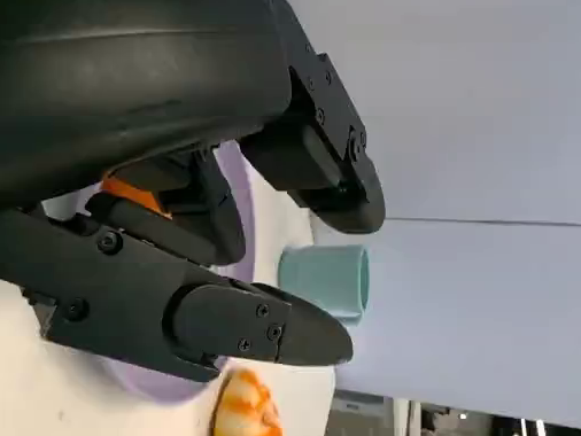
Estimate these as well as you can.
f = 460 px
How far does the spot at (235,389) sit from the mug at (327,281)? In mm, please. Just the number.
163
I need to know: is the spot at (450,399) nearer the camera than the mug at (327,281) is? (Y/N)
N
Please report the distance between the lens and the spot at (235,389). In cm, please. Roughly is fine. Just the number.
38
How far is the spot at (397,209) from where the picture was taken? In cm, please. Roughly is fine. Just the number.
58
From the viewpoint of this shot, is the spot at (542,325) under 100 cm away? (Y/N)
Y
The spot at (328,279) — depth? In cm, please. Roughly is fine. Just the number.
50
